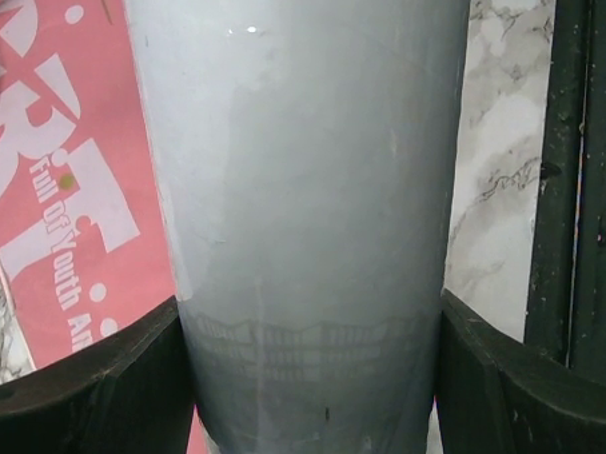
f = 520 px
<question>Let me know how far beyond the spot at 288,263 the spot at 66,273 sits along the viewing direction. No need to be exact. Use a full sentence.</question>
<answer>The depth offset of the spot at 66,273 relative to the spot at 288,263 is 26 cm.</answer>
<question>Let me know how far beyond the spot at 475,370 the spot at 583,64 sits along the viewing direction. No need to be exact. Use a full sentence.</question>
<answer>The depth offset of the spot at 583,64 relative to the spot at 475,370 is 21 cm.</answer>
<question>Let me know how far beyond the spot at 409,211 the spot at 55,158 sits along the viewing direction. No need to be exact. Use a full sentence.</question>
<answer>The depth offset of the spot at 55,158 relative to the spot at 409,211 is 29 cm.</answer>
